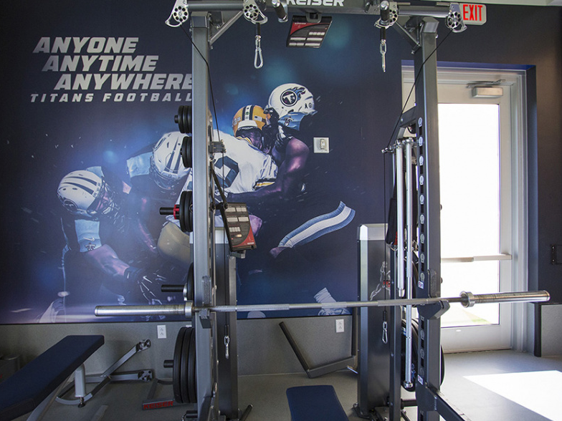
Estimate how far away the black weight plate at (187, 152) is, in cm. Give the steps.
Edges: (186, 136), (186, 168)
Actual span ≈ 15.7 cm
Apparent span = 168 - 136 = 32 px
Focal length ≈ 330 px
Depth = focal length × actual span / apparent span = 330 × 15.7 / 32 = 161.9 cm
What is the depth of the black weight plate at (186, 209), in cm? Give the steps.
Edges: (186, 190), (186, 233)
Actual span ≈ 20.9 cm
Apparent span = 233 - 190 = 43 px
Depth = focal length × actual span / apparent span = 330 × 20.9 / 43 = 160.4 cm
